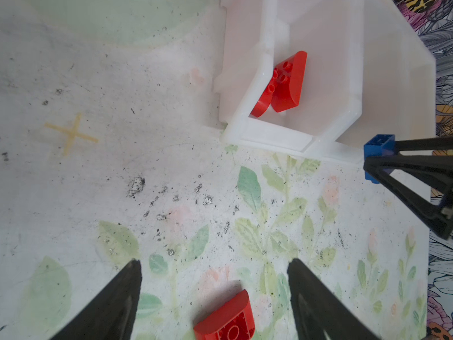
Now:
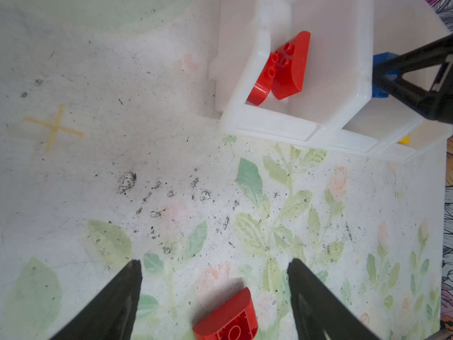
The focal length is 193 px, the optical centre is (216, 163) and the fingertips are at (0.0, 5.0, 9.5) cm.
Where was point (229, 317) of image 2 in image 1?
[228, 318]
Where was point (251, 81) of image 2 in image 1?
[255, 98]
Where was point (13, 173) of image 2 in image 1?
[32, 176]
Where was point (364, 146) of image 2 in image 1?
[355, 157]
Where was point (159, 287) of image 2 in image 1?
[163, 287]
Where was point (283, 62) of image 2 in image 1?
[282, 78]
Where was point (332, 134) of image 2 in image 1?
[326, 146]
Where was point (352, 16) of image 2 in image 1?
[345, 40]
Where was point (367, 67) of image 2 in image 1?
[358, 86]
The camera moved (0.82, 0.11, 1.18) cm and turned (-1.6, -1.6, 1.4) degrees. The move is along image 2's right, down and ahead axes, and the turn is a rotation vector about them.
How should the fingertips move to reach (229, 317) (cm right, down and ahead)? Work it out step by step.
In image 1: (228, 318)
Lens distortion: small
Without the rotation = (228, 318) rotated by (1.6, 1.6, -1.4) degrees = (237, 309)
Parallax in x = 237 − 229 = 8 px, too small to triangulate
Depth by eye ≈ 16.9 cm
Right of the camera ≈ 1.1 cm
Down from the camera ≈ 12.7 cm
From the fingertips = (right, down, depth) − fingertips = (1.1, 12.7, 16.9) − (0.0, 5.0, 9.5) = (1.1, 7.7, 7.4) cm
Between the fingers? no
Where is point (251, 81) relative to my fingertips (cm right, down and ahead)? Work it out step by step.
In image 1: (255, 98)
Lens distortion: small, but non-square pixels can throw off triangulation
Depth by eye ≈ 12.9 cm
Right of the camera ≈ 2.3 cm
Down from the camera ≈ -5.1 cm
From the fingertips = (right, down, depth) − fingertips = (2.3, -5.1, 12.9) − (0.0, 5.0, 9.5) = (2.3, -10.1, 3.4) cm
Between the fingers? no
